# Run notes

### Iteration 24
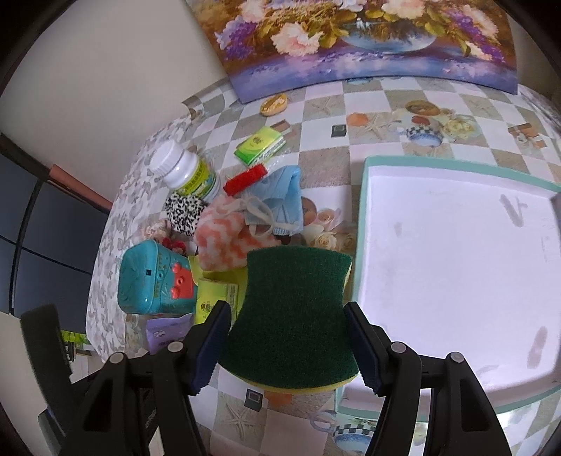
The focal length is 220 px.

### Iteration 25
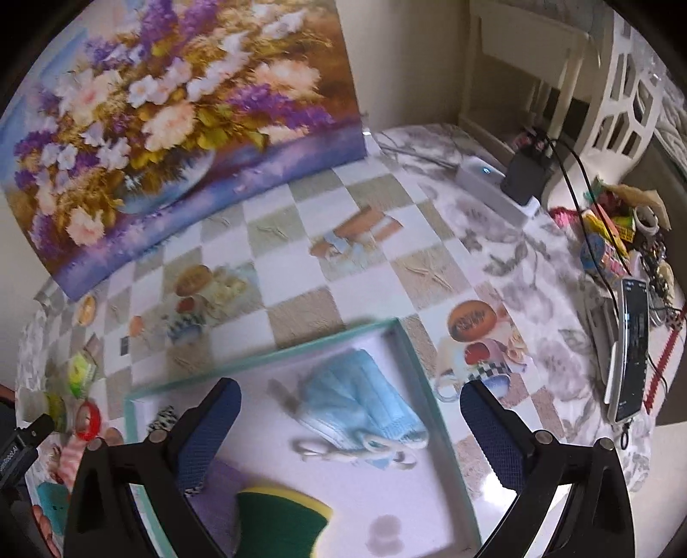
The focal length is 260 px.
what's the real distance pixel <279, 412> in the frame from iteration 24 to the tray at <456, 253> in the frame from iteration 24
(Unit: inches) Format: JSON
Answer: {"answer_in": 9.0}
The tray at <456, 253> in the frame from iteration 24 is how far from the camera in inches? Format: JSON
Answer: {"answer_in": 5.9}
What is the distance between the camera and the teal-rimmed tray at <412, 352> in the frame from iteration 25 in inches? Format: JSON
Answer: {"answer_in": 7.7}
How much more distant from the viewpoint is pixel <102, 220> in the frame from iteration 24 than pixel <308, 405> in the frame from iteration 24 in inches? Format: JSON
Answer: {"answer_in": 35.1}
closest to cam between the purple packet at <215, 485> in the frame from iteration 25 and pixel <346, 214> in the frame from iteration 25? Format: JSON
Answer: {"answer": "purple packet at <215, 485> in the frame from iteration 25"}
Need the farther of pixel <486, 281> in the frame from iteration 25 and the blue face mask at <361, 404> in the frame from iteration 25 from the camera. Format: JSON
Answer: {"answer": "pixel <486, 281> in the frame from iteration 25"}
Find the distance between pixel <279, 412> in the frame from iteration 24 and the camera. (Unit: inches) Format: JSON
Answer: {"answer_in": 6.7}
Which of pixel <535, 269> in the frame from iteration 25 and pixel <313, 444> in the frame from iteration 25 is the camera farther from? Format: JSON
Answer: {"answer": "pixel <535, 269> in the frame from iteration 25"}
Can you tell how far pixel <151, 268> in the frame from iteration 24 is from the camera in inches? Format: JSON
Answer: {"answer_in": 7.3}
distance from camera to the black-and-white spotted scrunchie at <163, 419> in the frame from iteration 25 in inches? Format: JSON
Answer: {"answer_in": 6.9}
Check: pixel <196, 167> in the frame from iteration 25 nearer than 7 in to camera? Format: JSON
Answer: {"answer": false}
